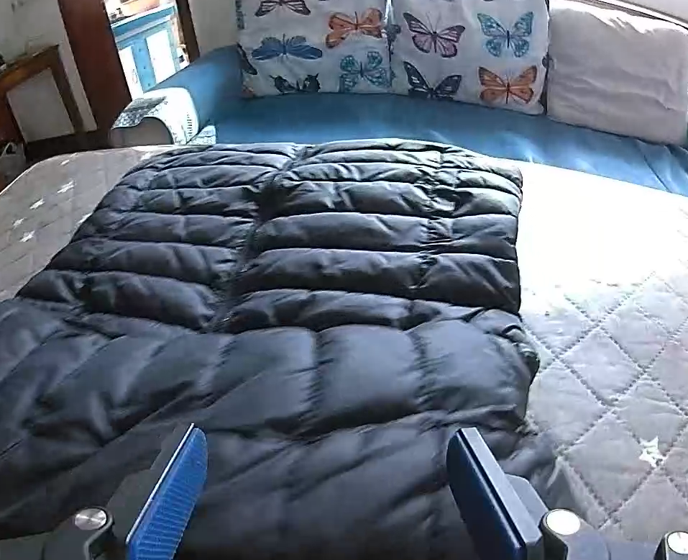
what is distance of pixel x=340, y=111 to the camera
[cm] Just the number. 147
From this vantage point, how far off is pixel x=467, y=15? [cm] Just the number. 131
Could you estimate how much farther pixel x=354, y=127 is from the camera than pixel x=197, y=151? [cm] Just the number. 87
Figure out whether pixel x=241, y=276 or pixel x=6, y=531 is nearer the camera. pixel x=6, y=531
